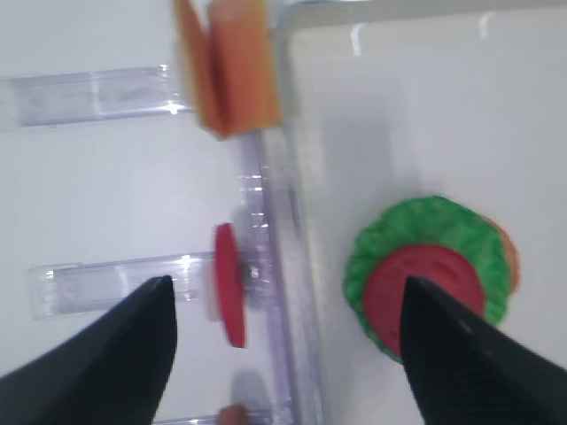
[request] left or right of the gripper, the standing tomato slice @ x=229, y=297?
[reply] Going by the photo, left.
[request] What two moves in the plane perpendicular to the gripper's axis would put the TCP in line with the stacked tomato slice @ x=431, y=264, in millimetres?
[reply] The in-plane displacement from the gripper axis to the stacked tomato slice @ x=431, y=264 amounts to 103 millimetres to the right and 87 millimetres down.
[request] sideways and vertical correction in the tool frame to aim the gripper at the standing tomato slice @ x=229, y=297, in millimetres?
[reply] Shift 31 millimetres to the left and 77 millimetres down.
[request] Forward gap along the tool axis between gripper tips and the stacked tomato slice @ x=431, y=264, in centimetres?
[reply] 16.0 centimetres in the pointing direction.
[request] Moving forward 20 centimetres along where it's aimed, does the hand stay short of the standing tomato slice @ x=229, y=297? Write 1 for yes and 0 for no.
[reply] 0
